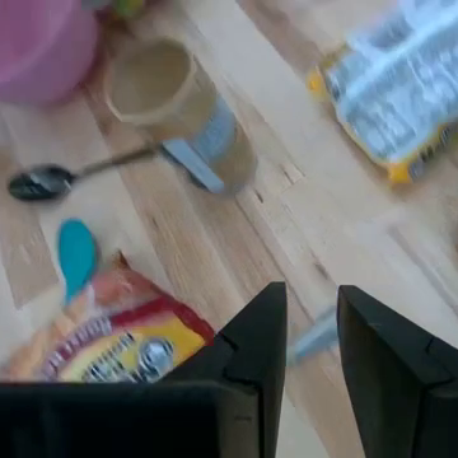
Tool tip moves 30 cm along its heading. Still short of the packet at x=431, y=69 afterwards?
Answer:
no
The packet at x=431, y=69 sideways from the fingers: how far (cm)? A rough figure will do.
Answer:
9 right
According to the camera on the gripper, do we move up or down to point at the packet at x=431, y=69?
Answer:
up
